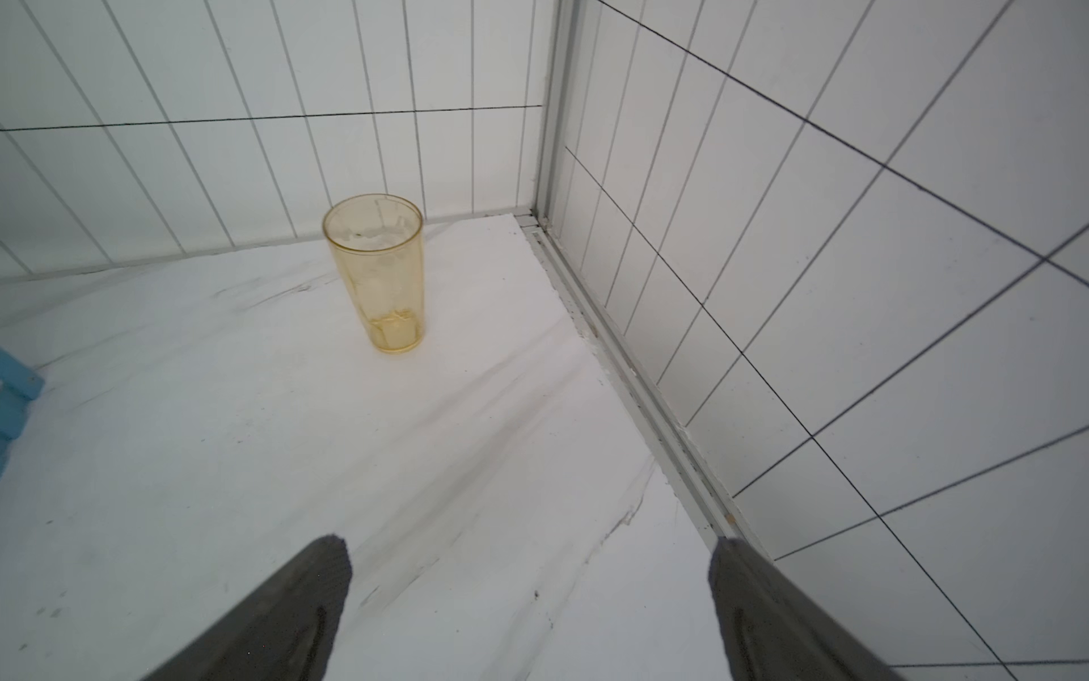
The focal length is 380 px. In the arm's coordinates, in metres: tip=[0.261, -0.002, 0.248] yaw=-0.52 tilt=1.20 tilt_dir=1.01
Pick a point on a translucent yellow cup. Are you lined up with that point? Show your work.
Translucent yellow cup: pixel (372, 225)
Where the gripper would land if lowered vertically: (501, 656)
Error right in the image ~ -0.146 m
Error up in the image ~ 0.293 m
Image right, in the arm's axes = (cos(yaw), sin(yaw)) = (cos(-0.52), sin(-0.52)) = (0.868, -0.497)
Image up, in the arm's axes = (-sin(yaw), cos(yaw)) = (0.497, 0.868)
Move = error right * image right + error up * image up = -0.146 * (0.868, -0.497) + 0.293 * (0.497, 0.868) = (0.019, 0.327) m
Target = tip + move = (0.261, -0.002) + (0.019, 0.327) = (0.280, 0.325) m
Length of the move = sqrt(0.019**2 + 0.327**2) = 0.328 m
Lined up (within 0.02 m)? 0.328 >= 0.02, so no
